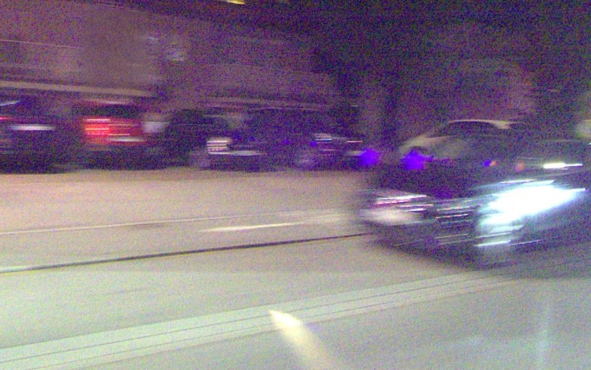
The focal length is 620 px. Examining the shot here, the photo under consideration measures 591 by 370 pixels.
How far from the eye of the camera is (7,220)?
24.0ft

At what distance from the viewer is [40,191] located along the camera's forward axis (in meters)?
9.24

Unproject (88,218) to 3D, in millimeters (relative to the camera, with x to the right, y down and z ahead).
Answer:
(-2671, 439, 7823)

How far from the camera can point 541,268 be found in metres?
7.36

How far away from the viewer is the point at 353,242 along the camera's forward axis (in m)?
7.88

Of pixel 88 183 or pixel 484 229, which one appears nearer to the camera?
pixel 484 229

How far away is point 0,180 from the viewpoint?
10.1 m

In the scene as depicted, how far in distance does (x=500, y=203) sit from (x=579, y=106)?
1754cm

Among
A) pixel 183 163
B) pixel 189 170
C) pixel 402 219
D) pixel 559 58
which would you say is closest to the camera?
pixel 402 219

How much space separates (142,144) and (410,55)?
10.7 metres

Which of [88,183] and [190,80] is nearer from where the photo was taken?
[88,183]

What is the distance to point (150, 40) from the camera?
2252cm

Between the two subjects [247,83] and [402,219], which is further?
[247,83]

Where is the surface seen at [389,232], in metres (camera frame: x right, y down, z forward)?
(1.01, 0.49, 7.36)

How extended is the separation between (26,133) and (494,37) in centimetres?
3537

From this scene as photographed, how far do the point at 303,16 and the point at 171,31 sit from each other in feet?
20.9

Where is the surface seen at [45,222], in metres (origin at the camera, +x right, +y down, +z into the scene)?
(-3.10, 0.46, 7.41)

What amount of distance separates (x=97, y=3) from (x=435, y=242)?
57.0 feet

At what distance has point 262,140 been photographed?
14917 mm

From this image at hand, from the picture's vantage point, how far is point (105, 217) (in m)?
7.97

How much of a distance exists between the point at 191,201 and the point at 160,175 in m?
3.23

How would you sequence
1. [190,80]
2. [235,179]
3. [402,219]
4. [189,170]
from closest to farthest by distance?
[402,219], [235,179], [189,170], [190,80]

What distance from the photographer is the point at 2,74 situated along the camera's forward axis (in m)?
17.6
